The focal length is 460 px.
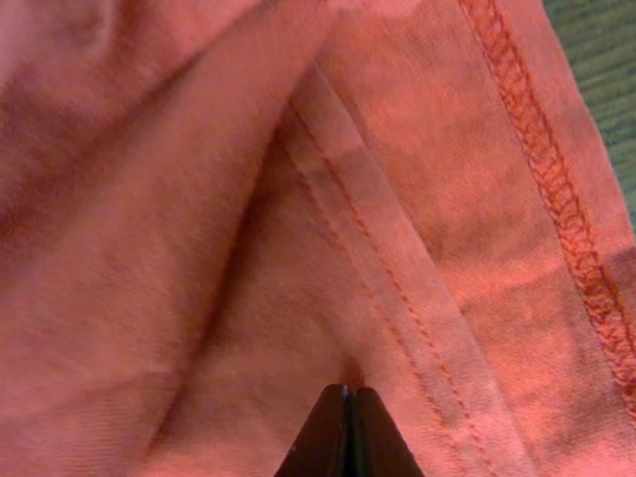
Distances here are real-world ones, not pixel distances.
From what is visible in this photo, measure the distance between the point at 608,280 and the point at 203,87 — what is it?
0.300 feet

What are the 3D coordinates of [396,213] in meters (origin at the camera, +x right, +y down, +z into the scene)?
(0.016, -0.005, 0.093)

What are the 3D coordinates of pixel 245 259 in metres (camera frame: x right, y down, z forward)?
(-0.015, 0.005, 0.099)

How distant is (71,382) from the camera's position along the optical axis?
0.338 feet

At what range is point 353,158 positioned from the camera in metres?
0.09

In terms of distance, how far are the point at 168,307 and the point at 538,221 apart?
7.9cm

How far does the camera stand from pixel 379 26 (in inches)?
3.54

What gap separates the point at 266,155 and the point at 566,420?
0.278ft

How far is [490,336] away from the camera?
3.71 inches

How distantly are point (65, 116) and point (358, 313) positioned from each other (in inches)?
2.85

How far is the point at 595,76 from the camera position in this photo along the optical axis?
8.6 centimetres

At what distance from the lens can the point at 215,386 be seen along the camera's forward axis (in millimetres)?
103

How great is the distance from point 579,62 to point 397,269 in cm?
5.4

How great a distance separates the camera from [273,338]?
100mm

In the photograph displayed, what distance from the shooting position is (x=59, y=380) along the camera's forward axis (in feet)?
0.34

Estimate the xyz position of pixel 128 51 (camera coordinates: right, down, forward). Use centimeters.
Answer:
(-3.8, -3.7, 9.4)

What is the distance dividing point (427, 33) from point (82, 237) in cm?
8.2

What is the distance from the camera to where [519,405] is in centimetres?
9.5
